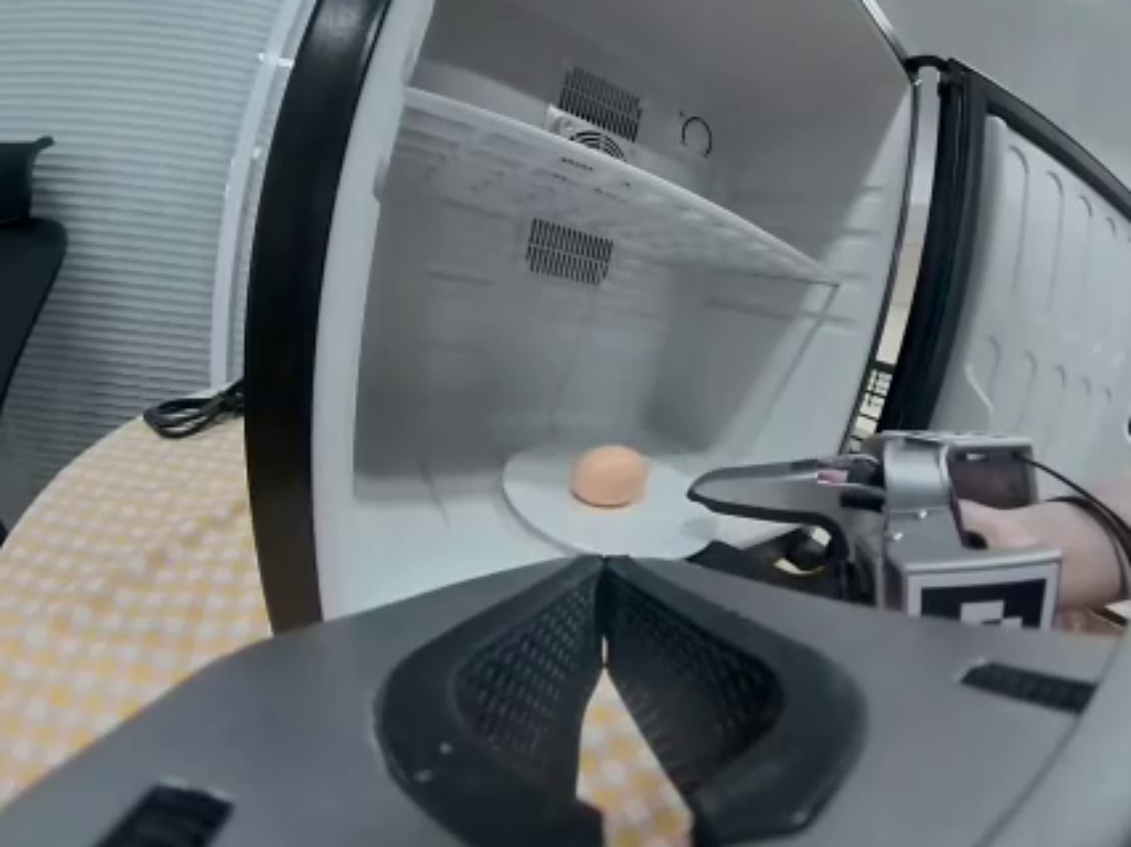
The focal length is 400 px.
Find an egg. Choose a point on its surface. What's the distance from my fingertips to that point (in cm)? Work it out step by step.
Where the fingertips would meet: at (617, 549), depth ≈ 11.0 cm
Egg: at (611, 476), depth ≈ 25.8 cm
Ahead = object depth - fingertip depth = 25.8 - 11.0 = 14.8 cm
Right of the fingertips ≈ 0.7 cm
Down from the fingertips ≈ 2.0 cm
Distance = √(ahead² + right² + down²) = √(14.8² + 0.7² + 2.0²) = 15.0 cm
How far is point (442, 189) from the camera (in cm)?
27.6
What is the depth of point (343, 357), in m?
0.12
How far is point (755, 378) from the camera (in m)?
0.38
